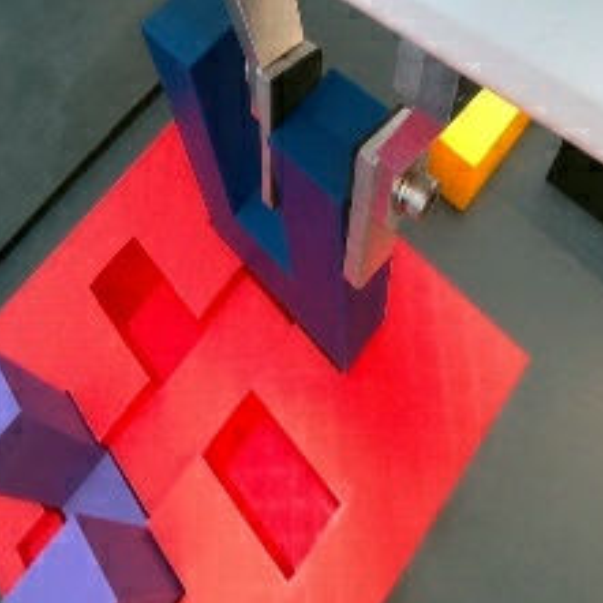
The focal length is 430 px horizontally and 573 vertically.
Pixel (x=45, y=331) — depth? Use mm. Its depth is about 239 mm.
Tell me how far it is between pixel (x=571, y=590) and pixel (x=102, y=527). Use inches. roughly 8.9 in
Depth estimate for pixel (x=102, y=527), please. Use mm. Close to 161 mm.
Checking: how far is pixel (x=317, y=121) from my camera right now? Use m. 0.135 m from the camera.
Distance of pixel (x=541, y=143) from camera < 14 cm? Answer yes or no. no
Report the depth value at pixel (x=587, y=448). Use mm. About 237 mm.
